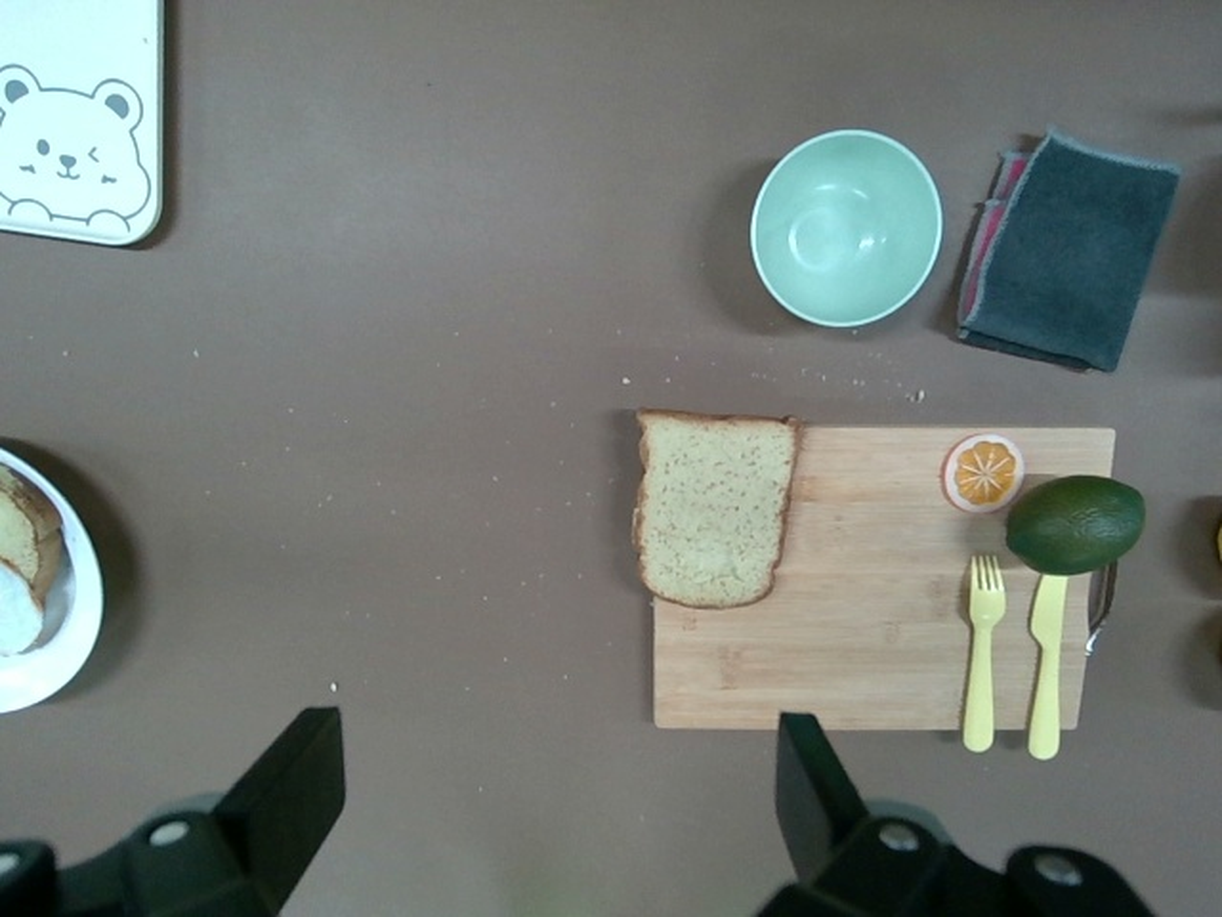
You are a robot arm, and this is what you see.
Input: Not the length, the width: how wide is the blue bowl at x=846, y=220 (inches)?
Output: 4.7
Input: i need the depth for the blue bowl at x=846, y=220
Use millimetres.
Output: 499
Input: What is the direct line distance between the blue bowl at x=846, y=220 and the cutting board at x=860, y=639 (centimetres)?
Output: 30.6
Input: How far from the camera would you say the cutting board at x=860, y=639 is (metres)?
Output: 0.560
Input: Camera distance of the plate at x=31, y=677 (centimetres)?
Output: 57.4
